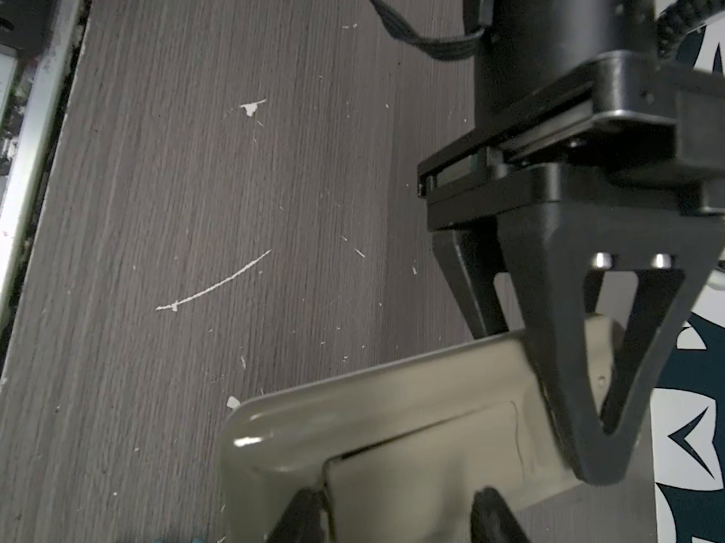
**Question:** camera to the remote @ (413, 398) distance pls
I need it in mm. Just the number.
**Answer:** 115

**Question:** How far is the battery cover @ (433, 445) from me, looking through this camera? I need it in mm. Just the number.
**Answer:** 114

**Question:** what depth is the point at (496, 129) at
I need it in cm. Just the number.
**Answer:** 12.2

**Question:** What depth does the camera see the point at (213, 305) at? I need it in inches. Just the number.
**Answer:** 11.5

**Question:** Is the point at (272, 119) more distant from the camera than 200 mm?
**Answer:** Yes

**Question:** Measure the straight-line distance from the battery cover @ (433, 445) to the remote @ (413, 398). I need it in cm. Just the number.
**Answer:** 1.2

